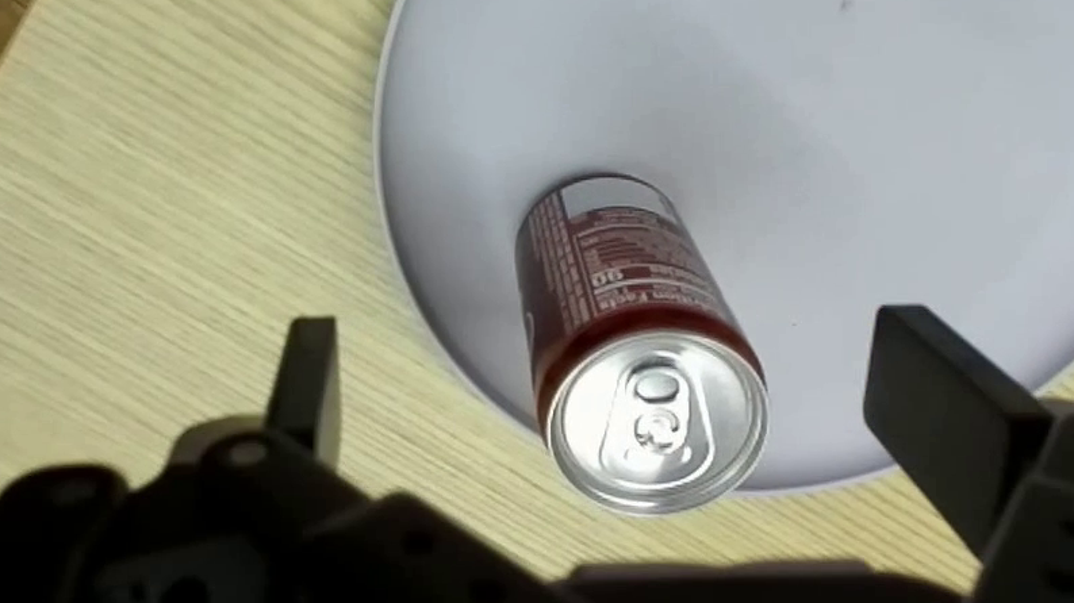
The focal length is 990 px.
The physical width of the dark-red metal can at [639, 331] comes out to 5.3 centimetres.
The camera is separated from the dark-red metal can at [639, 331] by 23.1 centimetres.
